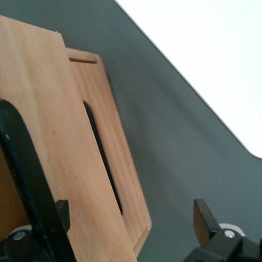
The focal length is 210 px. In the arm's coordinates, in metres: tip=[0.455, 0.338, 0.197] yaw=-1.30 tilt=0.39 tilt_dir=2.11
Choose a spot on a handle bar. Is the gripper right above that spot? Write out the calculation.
Handle bar: pixel (17, 153)
Where the gripper would land: (185, 135)
Gap right in the picture ≈ -0.027 m
Gap up in the picture ≈ 0.056 m, after correcting for the viewing angle (in raw pixels, the point is below the landing spot)
Picture right, in the arm's axes = (cos(yaw), sin(yaw)) = (cos(-1.30), sin(-1.30)) = (0.267, -0.964)
Picture up, in the arm's axes = (-sin(yaw), cos(yaw)) = (0.964, 0.267)
Move = gap right × picture right + gap up × picture up = -0.027 × (0.267, -0.964) + 0.056 × (0.964, 0.267) = (0.047, 0.041) m
Target = tip + move = (0.455, 0.338) + (0.047, 0.041) = (0.502, 0.379) m
Distance to move = √(0.047² + 0.041²) = 0.062 m
Lined up (within 0.02 m)? 0.062 ≥ 0.02, so no
